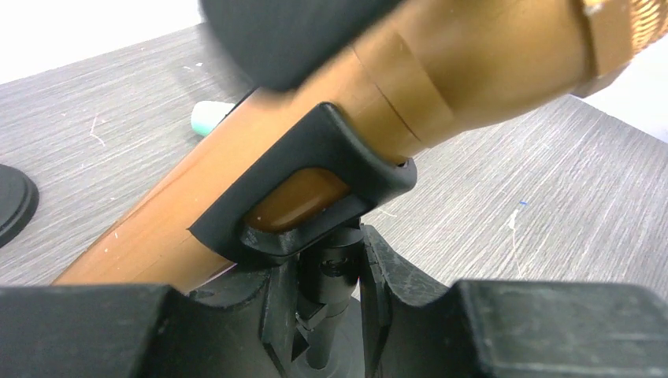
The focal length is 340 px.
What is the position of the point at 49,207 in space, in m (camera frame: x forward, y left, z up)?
(0.321, 0.272, -0.016)

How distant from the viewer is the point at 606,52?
0.060 m

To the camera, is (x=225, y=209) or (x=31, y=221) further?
(x=31, y=221)

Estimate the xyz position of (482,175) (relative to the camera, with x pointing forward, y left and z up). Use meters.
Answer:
(0.390, -0.171, 0.018)

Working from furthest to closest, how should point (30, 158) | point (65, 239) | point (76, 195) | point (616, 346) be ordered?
point (30, 158) → point (76, 195) → point (65, 239) → point (616, 346)

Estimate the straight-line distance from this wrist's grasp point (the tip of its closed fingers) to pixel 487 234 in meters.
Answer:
0.247

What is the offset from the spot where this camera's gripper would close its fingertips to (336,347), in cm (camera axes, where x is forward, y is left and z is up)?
(10.2, -0.5, -9.8)

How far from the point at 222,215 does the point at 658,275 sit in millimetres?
427

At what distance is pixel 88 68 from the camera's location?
1.500 ft

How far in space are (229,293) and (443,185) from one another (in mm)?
335

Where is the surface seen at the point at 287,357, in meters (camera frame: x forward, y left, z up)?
(0.098, 0.013, -0.048)

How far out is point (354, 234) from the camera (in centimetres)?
11.5

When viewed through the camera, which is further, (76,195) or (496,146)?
(496,146)

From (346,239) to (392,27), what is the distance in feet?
0.221

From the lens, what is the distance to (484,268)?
0.316 m

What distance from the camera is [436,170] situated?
390 millimetres

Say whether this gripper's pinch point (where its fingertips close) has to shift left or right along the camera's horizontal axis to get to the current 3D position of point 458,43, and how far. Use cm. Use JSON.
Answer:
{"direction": "right", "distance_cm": 2.5}

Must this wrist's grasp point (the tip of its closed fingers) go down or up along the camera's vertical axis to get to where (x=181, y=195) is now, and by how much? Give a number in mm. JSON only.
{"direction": "up", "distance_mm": 17}

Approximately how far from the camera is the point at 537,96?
69mm

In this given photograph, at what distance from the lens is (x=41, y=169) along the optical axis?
0.347m

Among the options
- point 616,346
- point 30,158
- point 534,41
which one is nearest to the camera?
point 616,346

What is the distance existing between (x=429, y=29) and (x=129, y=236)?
3.55 inches

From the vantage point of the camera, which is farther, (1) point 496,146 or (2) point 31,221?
(1) point 496,146

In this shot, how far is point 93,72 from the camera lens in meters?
0.454

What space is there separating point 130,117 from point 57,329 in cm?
44.5

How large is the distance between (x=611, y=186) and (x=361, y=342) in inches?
14.05

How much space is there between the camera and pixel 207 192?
0.079 meters
